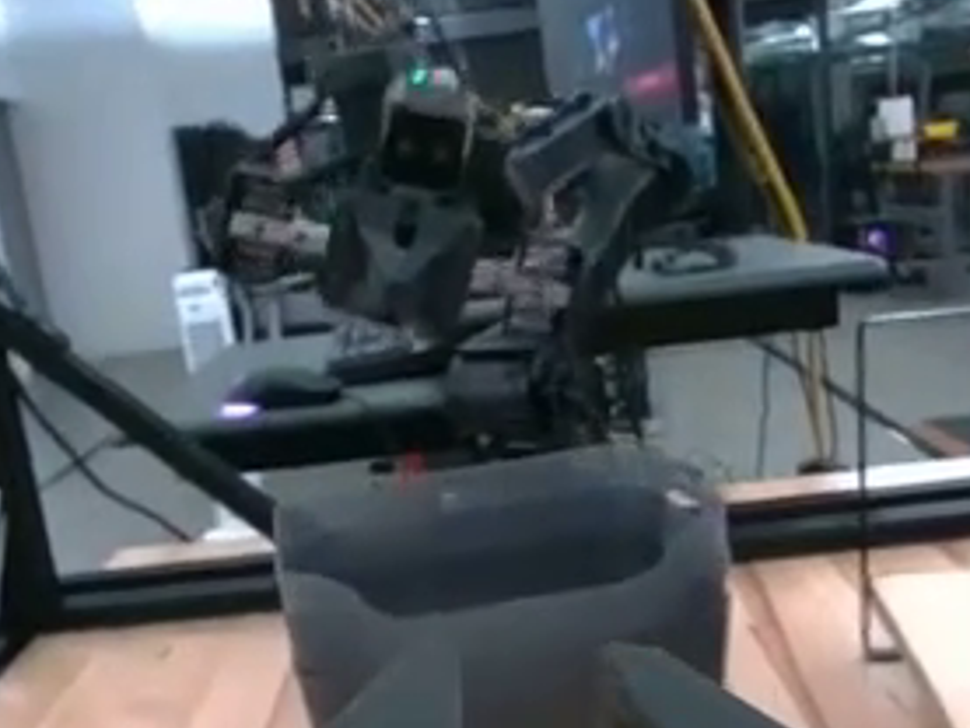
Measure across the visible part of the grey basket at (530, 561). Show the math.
Physical size ≈ 18.5 cm
Edge pixels: (298, 673), (726, 602)
Apparent size = √((726 - 298)² + (673 - 602)²) = 434 px
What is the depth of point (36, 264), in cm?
505.6
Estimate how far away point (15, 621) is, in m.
0.797
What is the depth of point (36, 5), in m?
4.909
